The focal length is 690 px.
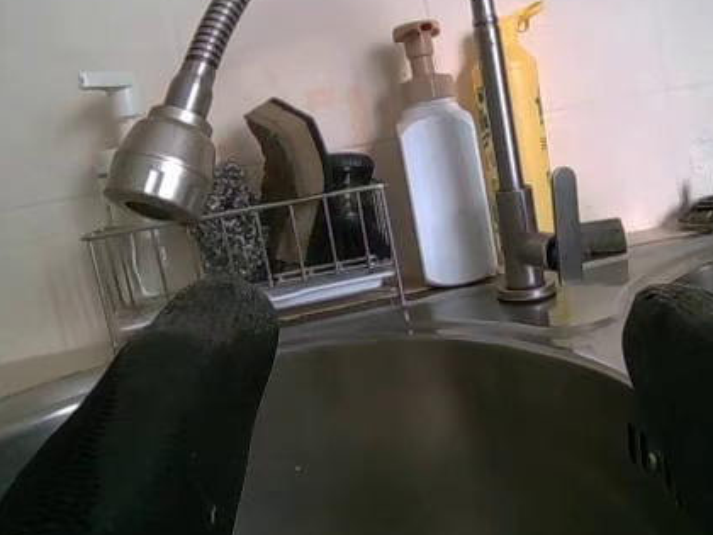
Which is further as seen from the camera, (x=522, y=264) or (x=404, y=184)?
(x=404, y=184)

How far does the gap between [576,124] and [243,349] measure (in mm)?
524

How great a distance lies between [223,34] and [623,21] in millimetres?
384

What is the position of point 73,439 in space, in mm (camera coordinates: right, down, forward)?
(-25, 15, 65)

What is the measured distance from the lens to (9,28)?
50.4cm

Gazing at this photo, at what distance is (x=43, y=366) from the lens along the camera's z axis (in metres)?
0.511

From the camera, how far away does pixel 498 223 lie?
0.451 m

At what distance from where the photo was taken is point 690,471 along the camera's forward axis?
0.271 feet

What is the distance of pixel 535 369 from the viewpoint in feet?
1.218

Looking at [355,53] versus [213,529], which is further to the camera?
[355,53]

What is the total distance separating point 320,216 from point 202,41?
7.50 inches

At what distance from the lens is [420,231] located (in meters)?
0.495

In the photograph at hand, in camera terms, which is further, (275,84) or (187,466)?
(275,84)

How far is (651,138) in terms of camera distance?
567 millimetres

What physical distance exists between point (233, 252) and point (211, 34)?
0.200 m

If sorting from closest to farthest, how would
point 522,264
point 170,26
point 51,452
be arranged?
point 51,452, point 522,264, point 170,26

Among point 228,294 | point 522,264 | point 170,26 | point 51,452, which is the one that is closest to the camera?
point 51,452

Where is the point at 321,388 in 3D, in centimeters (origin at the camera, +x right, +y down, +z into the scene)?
(-2.2, 7.7, 45.1)

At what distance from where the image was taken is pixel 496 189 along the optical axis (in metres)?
0.450

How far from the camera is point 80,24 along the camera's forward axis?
50.8 centimetres

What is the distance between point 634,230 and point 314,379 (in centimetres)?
31.1

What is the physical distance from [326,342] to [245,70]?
21.9 cm

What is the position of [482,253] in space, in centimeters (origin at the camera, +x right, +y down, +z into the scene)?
(9.2, -1.0, 49.6)
